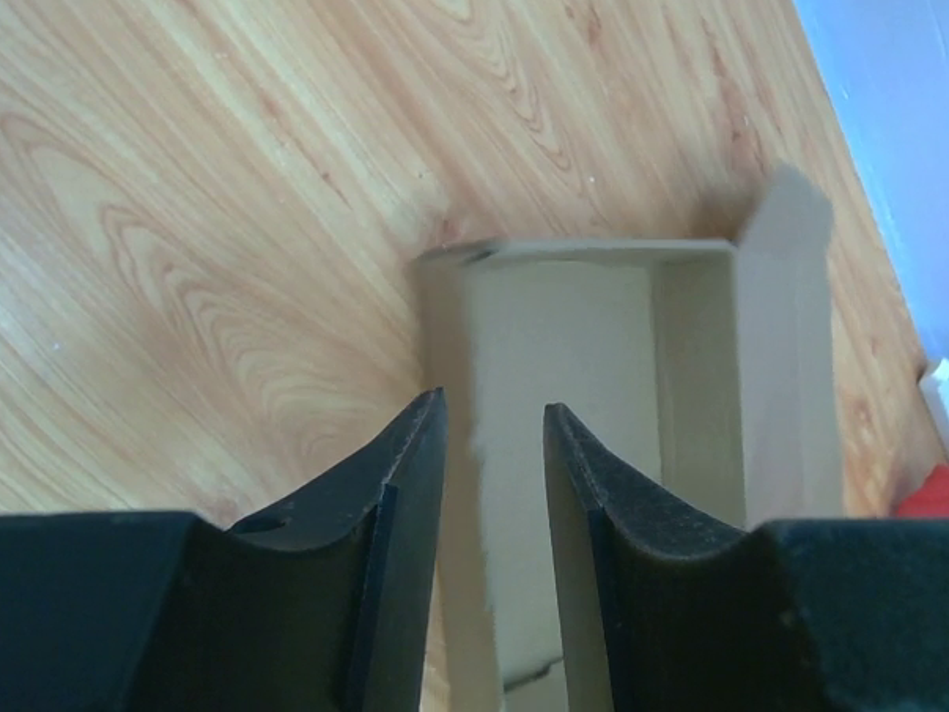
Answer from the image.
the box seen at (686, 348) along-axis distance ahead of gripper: 17.9 centimetres
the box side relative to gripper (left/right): right
